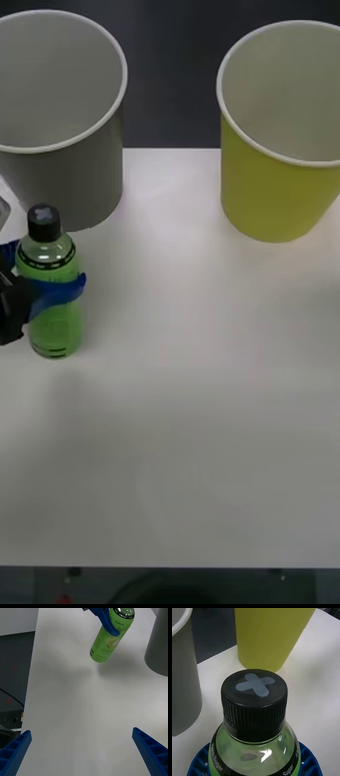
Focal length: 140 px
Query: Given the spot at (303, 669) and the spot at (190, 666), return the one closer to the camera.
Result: the spot at (190, 666)
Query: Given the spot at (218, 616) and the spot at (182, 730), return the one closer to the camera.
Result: the spot at (182, 730)
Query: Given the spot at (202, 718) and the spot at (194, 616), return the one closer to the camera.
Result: the spot at (202, 718)
